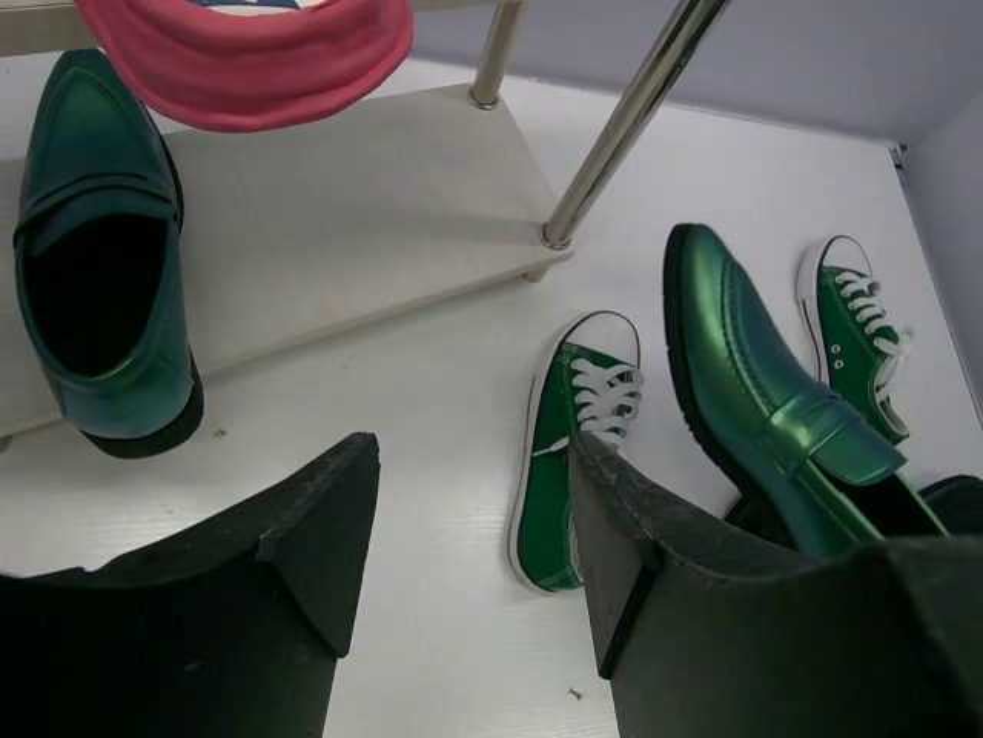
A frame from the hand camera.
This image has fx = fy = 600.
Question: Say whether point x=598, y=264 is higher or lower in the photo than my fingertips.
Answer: In the photo, point x=598, y=264 appears higher than the fingertips.

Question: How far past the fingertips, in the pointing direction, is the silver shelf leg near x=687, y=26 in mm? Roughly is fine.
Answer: About 287 millimetres.

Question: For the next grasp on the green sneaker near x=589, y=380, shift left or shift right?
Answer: Confirmed: right.

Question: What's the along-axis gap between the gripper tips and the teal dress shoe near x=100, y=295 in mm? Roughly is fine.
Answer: I'd say 167 millimetres.

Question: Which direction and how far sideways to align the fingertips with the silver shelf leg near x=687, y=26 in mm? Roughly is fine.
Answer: 116 millimetres to the right.

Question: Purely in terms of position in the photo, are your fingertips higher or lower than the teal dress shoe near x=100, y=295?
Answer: The fingertips are lower in the photo.

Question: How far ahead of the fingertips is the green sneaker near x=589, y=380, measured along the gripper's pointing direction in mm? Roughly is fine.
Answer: 235 millimetres from the fingertips.

